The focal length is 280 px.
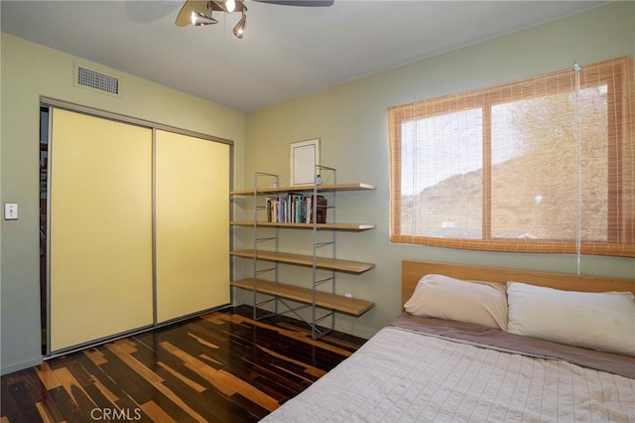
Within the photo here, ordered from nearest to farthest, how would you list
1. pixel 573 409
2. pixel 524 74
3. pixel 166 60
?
pixel 573 409
pixel 524 74
pixel 166 60

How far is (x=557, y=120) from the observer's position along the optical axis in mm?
1932

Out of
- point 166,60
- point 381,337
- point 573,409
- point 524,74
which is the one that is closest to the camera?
point 573,409

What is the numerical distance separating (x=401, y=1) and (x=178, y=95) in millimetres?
2456

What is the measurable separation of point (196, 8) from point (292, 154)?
75.1 inches

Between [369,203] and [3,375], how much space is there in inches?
124

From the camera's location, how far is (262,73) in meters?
2.70

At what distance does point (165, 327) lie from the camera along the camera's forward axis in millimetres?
3002

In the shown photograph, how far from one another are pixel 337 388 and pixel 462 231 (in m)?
1.64

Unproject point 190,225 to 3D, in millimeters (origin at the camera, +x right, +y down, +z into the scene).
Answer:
(-1466, 165, 3260)

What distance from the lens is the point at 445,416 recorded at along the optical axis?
104 centimetres

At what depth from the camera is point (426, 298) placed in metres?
2.03

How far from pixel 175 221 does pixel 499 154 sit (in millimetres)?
3151

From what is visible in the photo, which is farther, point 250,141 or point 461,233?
point 250,141

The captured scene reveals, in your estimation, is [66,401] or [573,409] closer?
[573,409]

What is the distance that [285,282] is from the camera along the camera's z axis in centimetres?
341

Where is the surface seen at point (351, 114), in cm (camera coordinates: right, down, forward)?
(35, -98, 286)

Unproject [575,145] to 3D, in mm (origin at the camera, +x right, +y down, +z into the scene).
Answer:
(1707, -436, 1872)

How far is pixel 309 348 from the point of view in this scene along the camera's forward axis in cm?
255

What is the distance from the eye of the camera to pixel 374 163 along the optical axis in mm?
2711

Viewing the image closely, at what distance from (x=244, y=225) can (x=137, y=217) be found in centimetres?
116

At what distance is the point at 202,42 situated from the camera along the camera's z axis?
219 centimetres

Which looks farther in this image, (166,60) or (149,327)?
(149,327)
